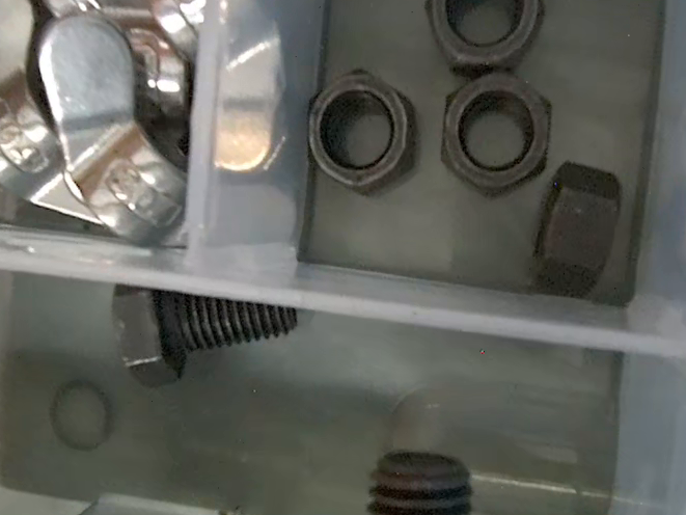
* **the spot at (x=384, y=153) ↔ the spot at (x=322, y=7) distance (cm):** 3.5
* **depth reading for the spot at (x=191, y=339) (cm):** 14.5
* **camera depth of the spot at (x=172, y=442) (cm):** 16.4
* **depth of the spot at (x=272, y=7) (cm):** 12.4
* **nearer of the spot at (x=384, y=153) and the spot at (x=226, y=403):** spot at (x=384, y=153)
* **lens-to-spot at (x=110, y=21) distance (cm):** 12.8
